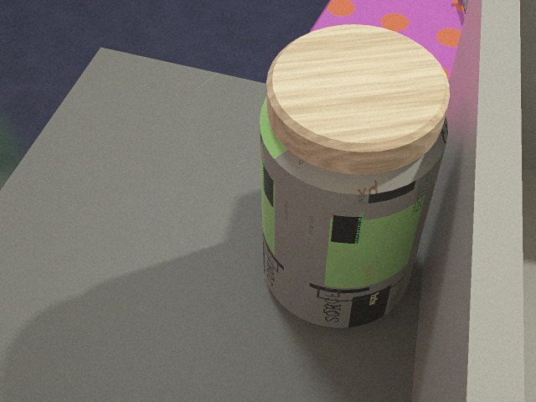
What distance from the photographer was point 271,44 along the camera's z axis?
169.1cm

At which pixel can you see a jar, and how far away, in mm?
(348,170), 238 mm

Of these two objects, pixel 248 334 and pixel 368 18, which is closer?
pixel 248 334

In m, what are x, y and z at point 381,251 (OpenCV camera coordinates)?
(0.042, 0.019, 0.273)

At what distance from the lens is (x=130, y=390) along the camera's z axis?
1.003 ft

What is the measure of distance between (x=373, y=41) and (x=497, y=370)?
127mm

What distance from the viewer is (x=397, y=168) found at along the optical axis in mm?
244

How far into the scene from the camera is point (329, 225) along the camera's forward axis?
259mm

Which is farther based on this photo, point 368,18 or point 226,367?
point 368,18

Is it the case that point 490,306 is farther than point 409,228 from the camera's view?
No

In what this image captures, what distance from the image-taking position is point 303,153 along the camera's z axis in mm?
240

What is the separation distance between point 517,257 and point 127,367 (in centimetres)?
17.8

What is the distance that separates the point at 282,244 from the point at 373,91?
2.90 inches

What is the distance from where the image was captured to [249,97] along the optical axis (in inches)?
16.18

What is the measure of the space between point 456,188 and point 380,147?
0.044 metres

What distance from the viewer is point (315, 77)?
248 millimetres

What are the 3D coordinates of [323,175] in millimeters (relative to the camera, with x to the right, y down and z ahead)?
(18, -8, 244)

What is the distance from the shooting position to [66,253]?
0.348 m
